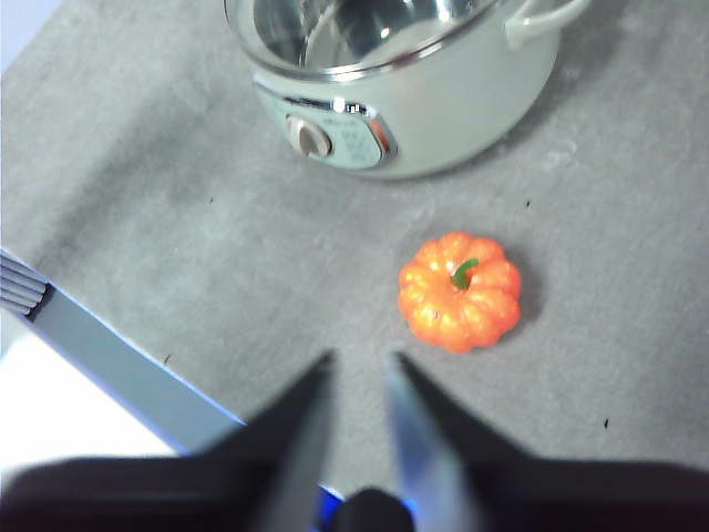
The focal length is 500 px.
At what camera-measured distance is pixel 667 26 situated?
41.3 cm

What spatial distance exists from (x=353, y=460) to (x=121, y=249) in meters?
0.327

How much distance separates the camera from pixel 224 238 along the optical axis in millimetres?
477

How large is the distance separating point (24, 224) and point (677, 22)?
68.8 cm

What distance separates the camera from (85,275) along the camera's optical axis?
51.6 cm

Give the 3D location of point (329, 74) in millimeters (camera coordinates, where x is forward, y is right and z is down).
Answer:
(318, -22, -121)

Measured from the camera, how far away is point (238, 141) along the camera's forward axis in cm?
52.3

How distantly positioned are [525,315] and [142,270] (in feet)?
1.186

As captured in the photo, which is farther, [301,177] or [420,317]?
[301,177]

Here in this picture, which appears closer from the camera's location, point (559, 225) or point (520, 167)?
point (559, 225)

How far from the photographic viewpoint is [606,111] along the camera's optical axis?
0.400 metres

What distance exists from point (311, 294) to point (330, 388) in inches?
12.03

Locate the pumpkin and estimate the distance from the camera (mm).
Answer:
[460,290], 328 mm

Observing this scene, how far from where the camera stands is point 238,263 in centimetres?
46.0

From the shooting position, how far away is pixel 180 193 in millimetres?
520

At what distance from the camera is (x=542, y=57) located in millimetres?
360

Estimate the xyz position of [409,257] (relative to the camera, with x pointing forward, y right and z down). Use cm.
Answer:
(40.7, 3.7, -0.5)

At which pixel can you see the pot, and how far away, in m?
(443, 100), 0.333 m

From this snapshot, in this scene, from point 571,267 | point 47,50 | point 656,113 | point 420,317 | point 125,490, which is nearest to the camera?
point 125,490
